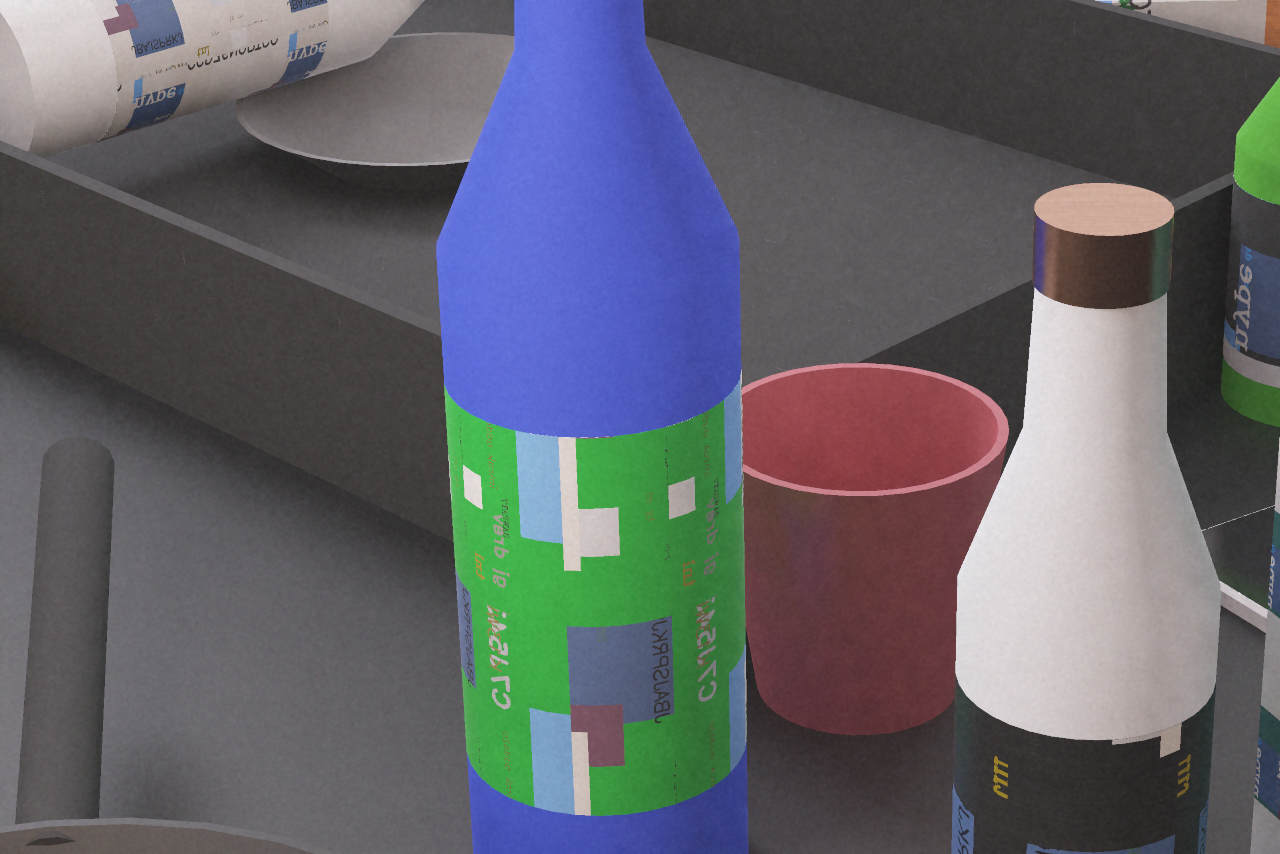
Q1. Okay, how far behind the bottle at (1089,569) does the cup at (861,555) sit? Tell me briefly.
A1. Just about 19.4 cm.

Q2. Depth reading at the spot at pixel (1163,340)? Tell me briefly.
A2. It's about 68.0 cm away.

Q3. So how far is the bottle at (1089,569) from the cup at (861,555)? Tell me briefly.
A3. Estimated: 19.7 cm.

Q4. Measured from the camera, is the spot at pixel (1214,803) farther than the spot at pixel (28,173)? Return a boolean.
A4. False

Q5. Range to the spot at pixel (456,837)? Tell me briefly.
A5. That's 87.6 cm.

